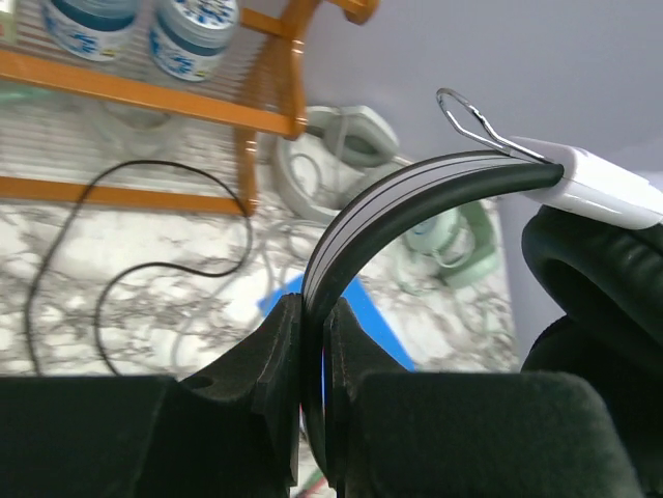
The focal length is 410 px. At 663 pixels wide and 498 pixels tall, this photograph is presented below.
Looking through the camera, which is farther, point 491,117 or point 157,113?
point 491,117

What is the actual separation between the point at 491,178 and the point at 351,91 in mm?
534

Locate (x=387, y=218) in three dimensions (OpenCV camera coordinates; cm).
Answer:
(1.5, -1.0, 11.4)

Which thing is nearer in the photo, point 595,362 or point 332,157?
point 595,362

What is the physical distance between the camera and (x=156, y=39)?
344 mm

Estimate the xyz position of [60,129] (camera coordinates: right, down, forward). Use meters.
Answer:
(-0.307, -0.139, 0.449)

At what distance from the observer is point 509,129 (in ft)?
2.26

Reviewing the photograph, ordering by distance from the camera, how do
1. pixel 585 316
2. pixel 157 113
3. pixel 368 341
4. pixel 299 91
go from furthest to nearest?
pixel 157 113
pixel 299 91
pixel 585 316
pixel 368 341

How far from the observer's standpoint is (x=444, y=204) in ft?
0.38

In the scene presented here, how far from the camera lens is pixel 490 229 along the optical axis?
0.79 metres

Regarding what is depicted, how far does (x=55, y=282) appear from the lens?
0.41 meters

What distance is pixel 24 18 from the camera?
30.2 centimetres

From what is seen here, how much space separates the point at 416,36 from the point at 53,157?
447 mm

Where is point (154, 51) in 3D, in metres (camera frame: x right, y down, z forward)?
(-0.159, -0.179, 0.356)

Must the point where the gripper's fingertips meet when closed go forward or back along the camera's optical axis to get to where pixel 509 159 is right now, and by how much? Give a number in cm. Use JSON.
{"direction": "back", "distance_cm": 2.8}

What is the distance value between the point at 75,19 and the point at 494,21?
0.44m

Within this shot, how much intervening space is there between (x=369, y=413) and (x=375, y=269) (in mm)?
630

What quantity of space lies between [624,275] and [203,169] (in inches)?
19.53

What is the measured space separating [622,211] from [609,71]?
0.58 metres

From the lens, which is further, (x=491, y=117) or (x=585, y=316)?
(x=491, y=117)

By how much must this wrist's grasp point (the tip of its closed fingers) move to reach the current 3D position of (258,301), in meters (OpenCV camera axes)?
(-0.093, 0.043, 0.382)

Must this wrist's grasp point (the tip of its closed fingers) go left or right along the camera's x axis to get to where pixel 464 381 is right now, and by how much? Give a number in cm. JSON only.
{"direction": "right", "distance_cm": 1.8}

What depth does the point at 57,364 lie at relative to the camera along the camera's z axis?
396 mm

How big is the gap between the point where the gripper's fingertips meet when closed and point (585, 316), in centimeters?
11.2

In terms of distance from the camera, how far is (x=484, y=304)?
79.1 centimetres

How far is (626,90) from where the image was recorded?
595mm

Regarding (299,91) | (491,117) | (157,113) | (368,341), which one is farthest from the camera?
(491,117)
